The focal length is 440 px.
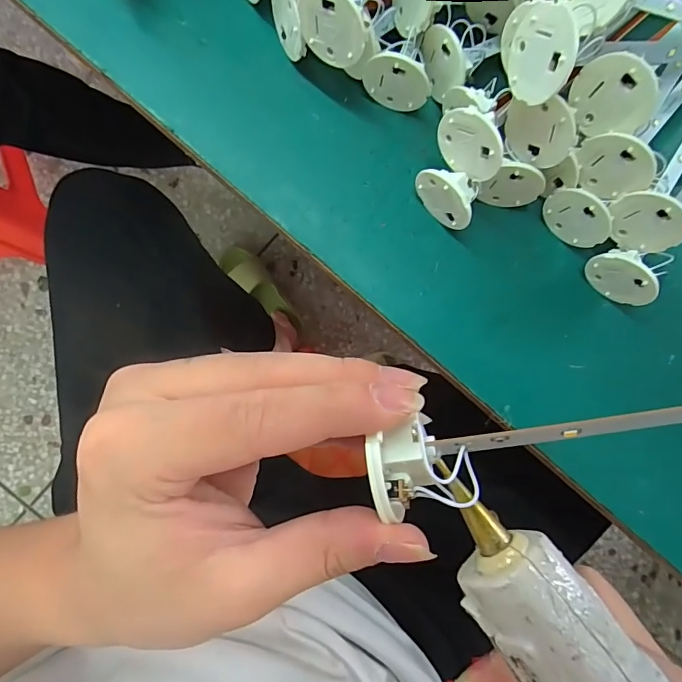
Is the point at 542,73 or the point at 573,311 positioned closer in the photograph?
the point at 542,73

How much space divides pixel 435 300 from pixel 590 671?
19.4cm

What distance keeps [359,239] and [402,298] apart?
4.4 cm

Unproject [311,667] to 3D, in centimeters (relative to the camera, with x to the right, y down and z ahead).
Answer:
(-1.8, 19.7, 26.8)

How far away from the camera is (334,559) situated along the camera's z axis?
125 mm

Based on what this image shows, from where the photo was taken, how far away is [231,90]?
268 millimetres

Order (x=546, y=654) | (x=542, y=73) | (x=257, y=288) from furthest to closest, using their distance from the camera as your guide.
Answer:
(x=257, y=288)
(x=542, y=73)
(x=546, y=654)

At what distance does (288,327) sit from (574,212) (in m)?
0.73

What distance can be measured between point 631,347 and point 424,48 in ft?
0.72

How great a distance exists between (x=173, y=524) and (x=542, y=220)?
10.18 inches

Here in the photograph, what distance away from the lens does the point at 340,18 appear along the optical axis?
0.22 meters

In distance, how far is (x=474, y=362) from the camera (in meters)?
0.27

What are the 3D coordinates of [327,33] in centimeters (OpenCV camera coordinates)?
(-0.7, -15.8, 22.7)

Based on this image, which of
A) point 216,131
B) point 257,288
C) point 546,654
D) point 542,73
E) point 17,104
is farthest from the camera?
point 257,288

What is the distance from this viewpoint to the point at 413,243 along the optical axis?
26.7 centimetres

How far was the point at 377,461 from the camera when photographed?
0.12m

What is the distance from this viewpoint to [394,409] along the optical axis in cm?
11.9

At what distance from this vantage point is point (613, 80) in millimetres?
208

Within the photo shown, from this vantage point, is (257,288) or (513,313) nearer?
(513,313)

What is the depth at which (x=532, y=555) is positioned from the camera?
11.7 cm

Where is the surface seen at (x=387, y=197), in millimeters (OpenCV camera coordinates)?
(28, -87, 268)

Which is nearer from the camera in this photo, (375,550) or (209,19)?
(375,550)

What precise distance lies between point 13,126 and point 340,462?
2.052 feet
